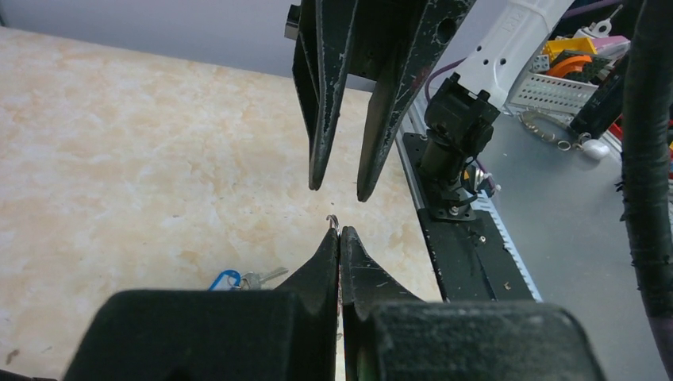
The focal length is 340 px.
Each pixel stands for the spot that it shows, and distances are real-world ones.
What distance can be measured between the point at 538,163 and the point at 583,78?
0.331 meters

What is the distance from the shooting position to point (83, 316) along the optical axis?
0.290 m

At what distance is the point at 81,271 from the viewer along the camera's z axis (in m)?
0.316

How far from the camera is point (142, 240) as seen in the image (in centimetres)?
35.4

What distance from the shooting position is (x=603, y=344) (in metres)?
0.389

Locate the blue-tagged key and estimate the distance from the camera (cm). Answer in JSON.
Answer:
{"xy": [224, 279], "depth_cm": 34.2}

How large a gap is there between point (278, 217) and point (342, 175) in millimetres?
126

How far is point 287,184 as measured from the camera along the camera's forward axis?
0.462 metres

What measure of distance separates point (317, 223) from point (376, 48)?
0.917 feet

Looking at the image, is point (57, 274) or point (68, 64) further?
point (68, 64)

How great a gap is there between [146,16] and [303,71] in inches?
24.47

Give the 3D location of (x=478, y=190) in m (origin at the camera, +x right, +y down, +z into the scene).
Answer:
(0.217, -0.001, 0.546)

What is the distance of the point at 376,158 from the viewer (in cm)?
15.4

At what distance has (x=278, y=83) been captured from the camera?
2.128 ft

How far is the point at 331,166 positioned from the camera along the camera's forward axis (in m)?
0.511

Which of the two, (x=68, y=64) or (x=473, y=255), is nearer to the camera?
(x=473, y=255)

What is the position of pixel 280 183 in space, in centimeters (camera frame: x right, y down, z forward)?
(-8.2, -0.9, 46.0)

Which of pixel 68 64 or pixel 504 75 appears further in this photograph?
pixel 68 64
